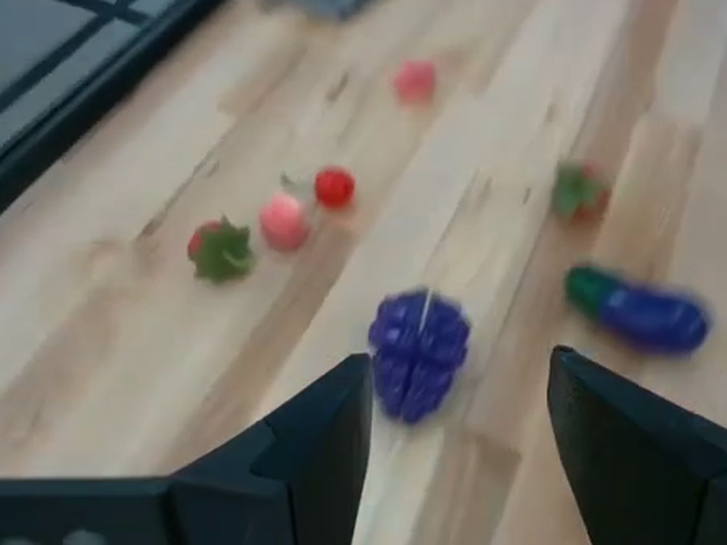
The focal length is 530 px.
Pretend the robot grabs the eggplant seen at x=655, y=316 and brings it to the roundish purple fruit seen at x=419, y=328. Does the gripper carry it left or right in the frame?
left
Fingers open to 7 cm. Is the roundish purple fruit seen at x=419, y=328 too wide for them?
no
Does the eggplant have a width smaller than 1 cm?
no
